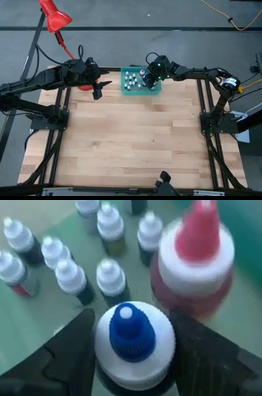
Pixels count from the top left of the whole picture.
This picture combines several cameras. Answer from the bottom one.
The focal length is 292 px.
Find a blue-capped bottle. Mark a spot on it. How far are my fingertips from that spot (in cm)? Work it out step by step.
Where the fingertips would meet: pixel (130, 332), depth ≈ 10.9 cm
Blue-capped bottle: pixel (130, 345), depth ≈ 8.2 cm
Ahead = object depth - fingertip depth = 8.2 - 10.9 = -2.7 cm
Right of the fingertips ≈ -0.3 cm
Down from the fingertips ≈ -0.1 cm
Straight-line distance = sqrt(ahead^2 + right^2 + down^2) = sqrt((-2.7)^2 + (-0.3)^2 + (-0.1)^2) = 2.7 cm
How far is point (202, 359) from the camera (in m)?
0.07
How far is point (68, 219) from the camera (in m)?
0.25
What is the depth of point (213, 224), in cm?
8.7
